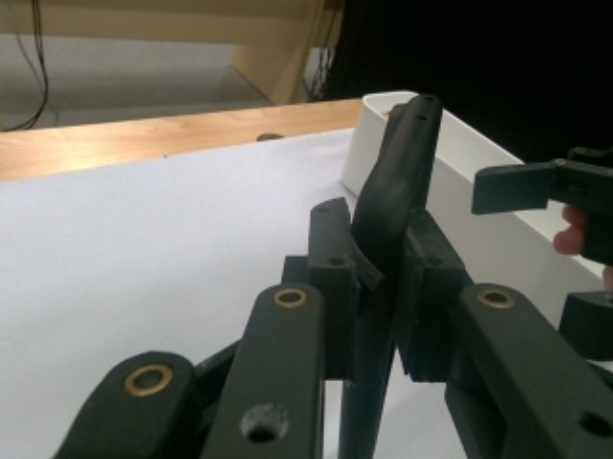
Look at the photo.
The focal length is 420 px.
Q1. In terms of distance from the camera, does the spot at pixel (487, 312) exceed the spot at pixel (39, 184)? Answer in JSON.
A1. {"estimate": false}

Q2. What's the depth of the spot at pixel (284, 297) in this frame in meters? Answer in JSON.
A2. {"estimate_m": 0.074}

Q3. Estimate, in the real 3D scene, the distance from the spot at pixel (284, 297) to the spot at pixel (495, 310). [meters] Answer in JSON.
A3. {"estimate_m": 0.036}

Q4. Could you estimate how far the spot at pixel (299, 396) is from the camera in meters? Answer in JSON.
A4. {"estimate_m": 0.051}

